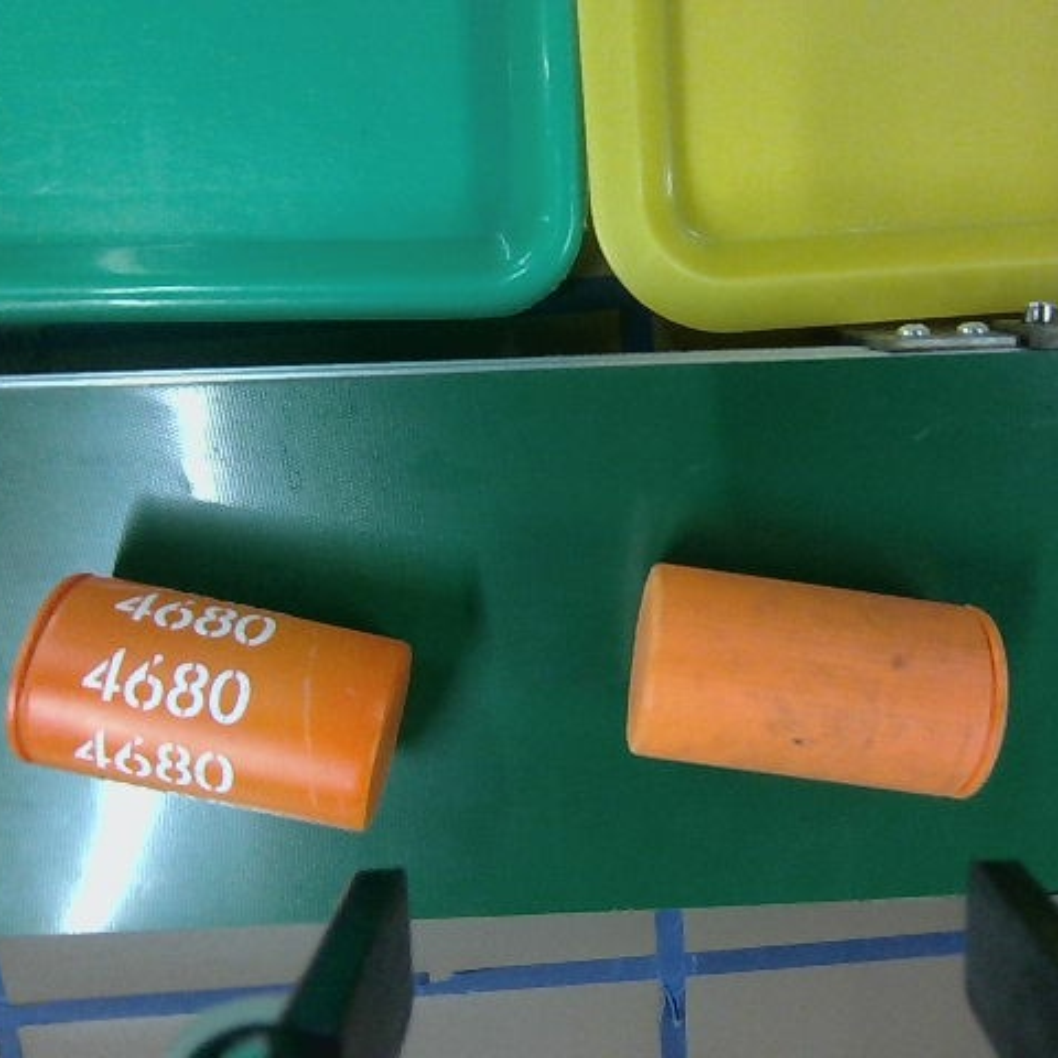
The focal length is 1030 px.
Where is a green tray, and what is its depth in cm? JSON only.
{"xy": [477, 512], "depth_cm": 25.2}
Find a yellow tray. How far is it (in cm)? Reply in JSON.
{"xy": [805, 164], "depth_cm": 29.5}
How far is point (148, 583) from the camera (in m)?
0.256
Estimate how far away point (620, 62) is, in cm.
26.4
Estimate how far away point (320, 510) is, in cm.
25.2
